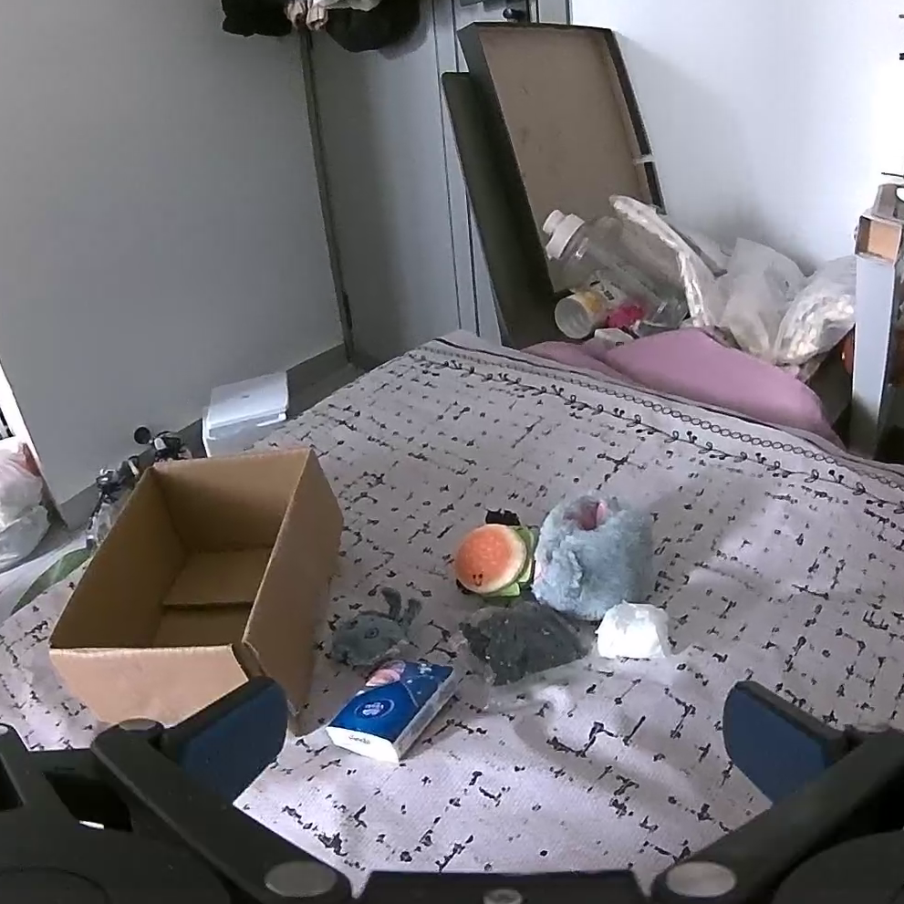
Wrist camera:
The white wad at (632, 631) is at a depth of 16 inches.
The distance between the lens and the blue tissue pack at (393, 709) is 15 inches.
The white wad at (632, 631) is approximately 2 inches in width.
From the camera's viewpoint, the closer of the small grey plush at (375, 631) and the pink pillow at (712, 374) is the small grey plush.
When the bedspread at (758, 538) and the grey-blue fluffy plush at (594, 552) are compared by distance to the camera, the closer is the grey-blue fluffy plush.
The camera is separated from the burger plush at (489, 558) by 18 inches.
